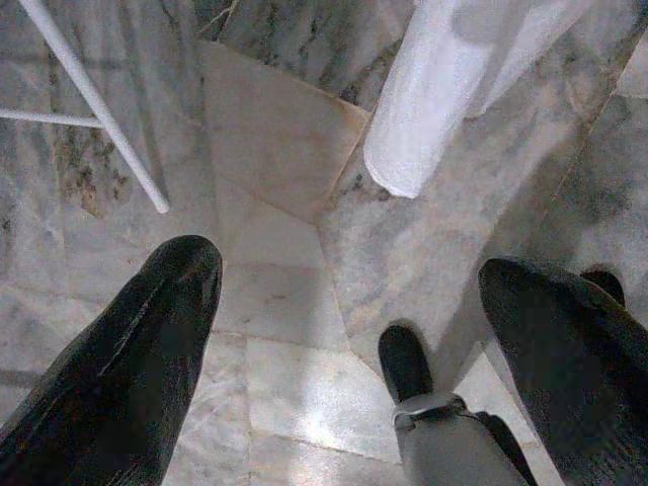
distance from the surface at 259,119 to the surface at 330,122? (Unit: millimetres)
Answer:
119 millimetres
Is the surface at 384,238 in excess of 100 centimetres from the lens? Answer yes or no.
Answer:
No
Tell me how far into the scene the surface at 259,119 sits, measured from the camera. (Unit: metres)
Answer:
0.678 metres
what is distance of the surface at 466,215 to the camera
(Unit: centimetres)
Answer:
62.4 centimetres
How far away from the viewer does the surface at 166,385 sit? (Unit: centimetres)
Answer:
7.0 centimetres
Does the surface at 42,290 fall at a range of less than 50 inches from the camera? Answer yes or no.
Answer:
Yes
